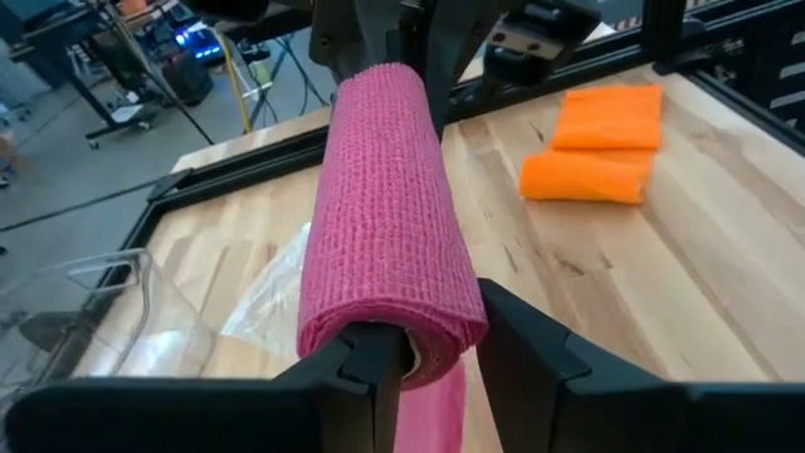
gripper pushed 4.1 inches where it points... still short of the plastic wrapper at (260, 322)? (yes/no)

Yes.

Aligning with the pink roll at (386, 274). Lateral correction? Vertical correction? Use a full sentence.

The horizontal and vertical correction to target the pink roll at (386, 274) is 0.6 inches to the left and 0.7 inches up.

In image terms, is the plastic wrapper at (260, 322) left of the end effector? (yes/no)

Yes.

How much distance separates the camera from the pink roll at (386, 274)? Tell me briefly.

The depth of the pink roll at (386, 274) is 3.4 inches.

